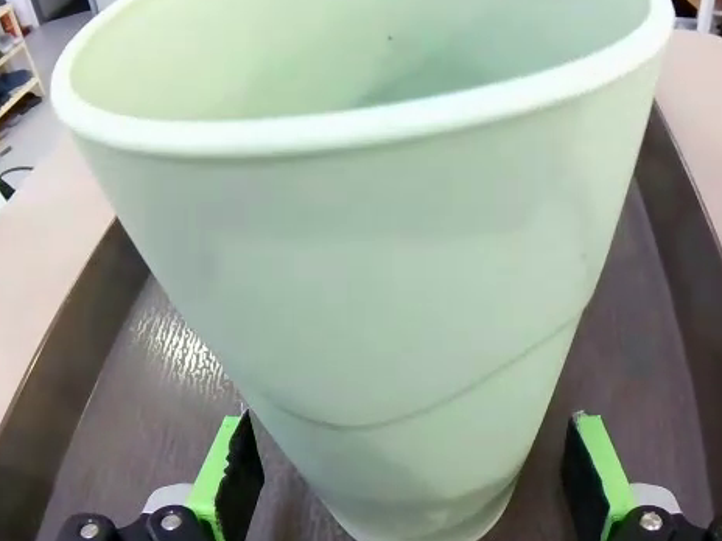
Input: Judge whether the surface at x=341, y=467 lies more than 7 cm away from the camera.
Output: yes
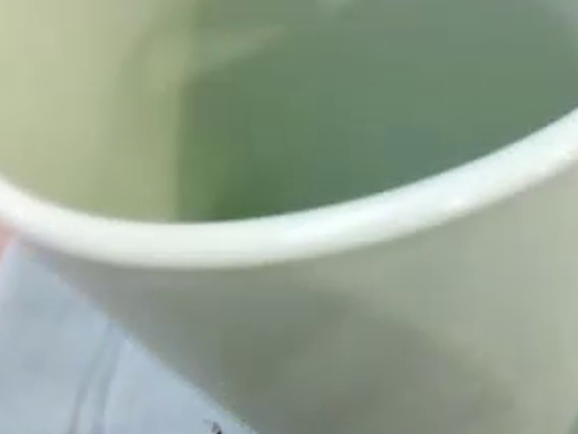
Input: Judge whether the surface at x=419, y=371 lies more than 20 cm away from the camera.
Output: no
